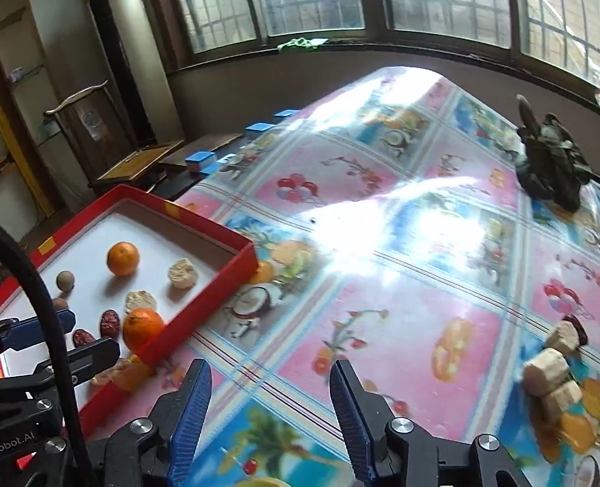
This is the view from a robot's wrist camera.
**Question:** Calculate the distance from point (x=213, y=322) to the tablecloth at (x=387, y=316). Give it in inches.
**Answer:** 5 in

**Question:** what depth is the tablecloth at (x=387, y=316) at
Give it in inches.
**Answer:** 8 in

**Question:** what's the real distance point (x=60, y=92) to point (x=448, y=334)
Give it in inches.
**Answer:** 82 in

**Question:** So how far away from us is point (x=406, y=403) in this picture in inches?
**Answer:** 6 in

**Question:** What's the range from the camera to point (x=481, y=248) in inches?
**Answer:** 10 in

